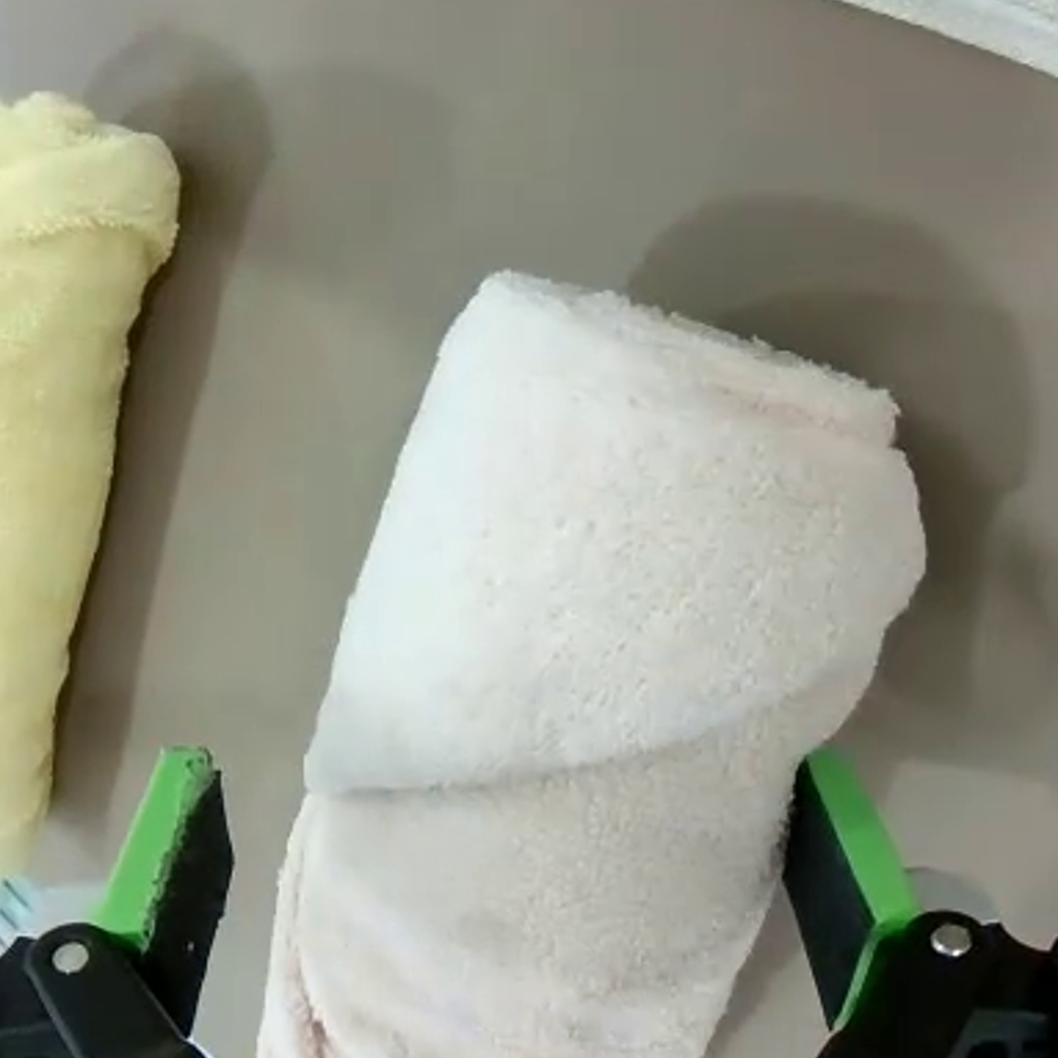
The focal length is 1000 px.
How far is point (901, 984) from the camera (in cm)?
9.3
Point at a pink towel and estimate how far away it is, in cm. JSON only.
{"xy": [606, 628], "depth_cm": 11.4}
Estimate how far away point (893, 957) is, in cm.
9.8
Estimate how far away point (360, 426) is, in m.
0.211
